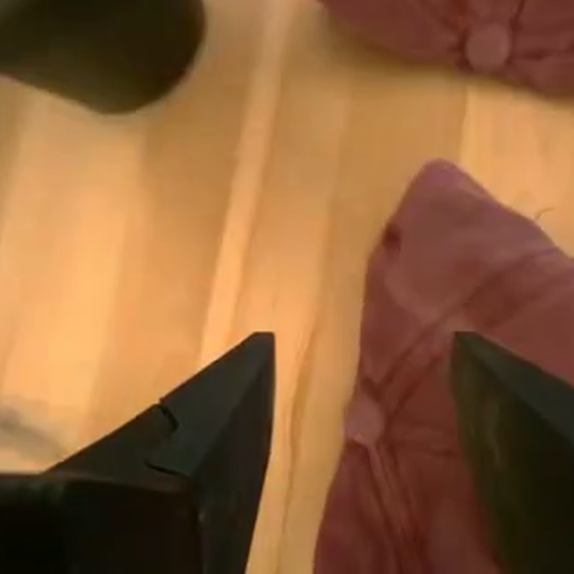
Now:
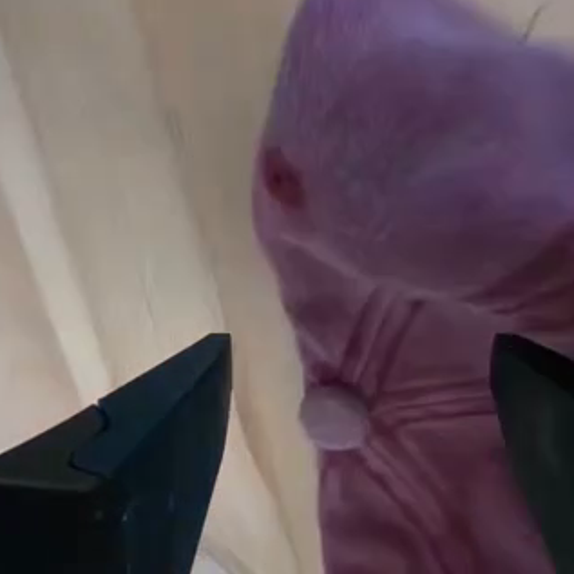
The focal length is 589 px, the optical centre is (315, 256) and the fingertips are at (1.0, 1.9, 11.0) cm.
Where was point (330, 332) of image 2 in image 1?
[383, 360]
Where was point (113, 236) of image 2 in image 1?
[274, 258]
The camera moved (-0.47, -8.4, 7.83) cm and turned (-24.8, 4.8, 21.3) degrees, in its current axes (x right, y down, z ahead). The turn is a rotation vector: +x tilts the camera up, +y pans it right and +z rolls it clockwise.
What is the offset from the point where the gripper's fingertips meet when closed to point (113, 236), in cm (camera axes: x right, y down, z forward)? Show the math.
Match in image 1: (274, 258)
Lens distortion: small
With the camera's turn undone = (274, 258) rotated by (24.8, -4.8, -21.3) degrees = (171, 19)
Shift in y = 19 - 236 = -217 px
Pixels from centre = 19 - 256 = -237 px
Depth = (focal length * move down - pixels from centre * move ahead) / shift = (589 * (-8.4) - (-237) * 7.83) / (-217) = (-4947.6 - (-1855.71)) / (-217) = -3091.89 / (-217) = 14.2 cm
Right of the camera = (x - centre x) * depth / focal length = (113 - 315) * 14.2 / 589 = -4.9 cm
Down from the camera = (y - centre y) * depth / focal length = (236 - 256) * 14.2 / 589 = -0.5 cm
From the fingertips = (right, down, depth) - fingertips = (-4.9, -0.5, 14.2) - (1.0, 1.9, 11.0) = (-5.9, -2.4, 3.2) cm
Between the fingers? no
